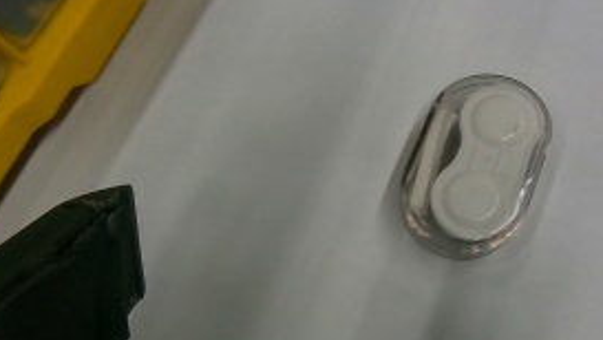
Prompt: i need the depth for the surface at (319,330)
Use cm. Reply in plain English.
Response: Somewhere near 16.0 cm.

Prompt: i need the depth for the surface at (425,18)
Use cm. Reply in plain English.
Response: Somewhere near 20.2 cm.

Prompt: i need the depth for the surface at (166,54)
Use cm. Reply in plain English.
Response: Somewhere near 22.3 cm.

